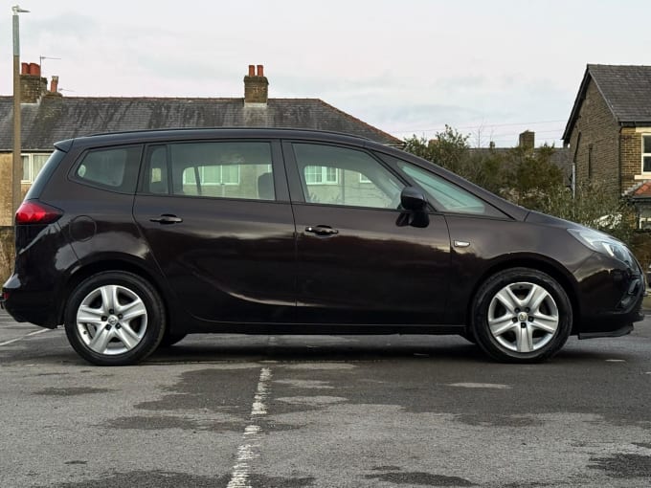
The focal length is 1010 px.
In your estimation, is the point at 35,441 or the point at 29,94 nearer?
the point at 35,441

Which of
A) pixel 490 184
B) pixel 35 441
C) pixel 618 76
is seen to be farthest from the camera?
pixel 490 184

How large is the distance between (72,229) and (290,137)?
178 cm

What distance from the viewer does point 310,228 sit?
7406 mm

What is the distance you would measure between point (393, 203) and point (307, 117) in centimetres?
4182

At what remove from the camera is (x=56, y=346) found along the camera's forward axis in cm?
914

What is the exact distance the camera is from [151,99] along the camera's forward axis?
50.8 meters

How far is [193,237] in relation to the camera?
744cm

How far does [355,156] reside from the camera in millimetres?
7711

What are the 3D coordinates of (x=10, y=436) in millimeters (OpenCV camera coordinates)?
(-1561, 954, 4984)

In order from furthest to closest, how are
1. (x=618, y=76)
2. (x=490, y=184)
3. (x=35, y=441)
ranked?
(x=490, y=184) > (x=618, y=76) > (x=35, y=441)

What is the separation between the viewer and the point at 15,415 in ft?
18.2

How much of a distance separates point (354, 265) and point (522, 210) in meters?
1.36

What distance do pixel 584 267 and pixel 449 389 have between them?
5.78 ft

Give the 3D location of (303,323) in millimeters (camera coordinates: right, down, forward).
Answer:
(-159, 592, 7457)

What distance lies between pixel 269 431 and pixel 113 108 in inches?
1845

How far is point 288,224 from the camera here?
7.43 metres

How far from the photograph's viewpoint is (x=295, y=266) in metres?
7.41

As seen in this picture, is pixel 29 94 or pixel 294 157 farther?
pixel 29 94

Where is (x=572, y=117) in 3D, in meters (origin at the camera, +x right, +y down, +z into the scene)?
(10.80, -5.54, 43.97)

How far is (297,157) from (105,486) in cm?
408

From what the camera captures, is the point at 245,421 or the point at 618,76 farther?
the point at 618,76

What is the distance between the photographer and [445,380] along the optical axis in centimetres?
675
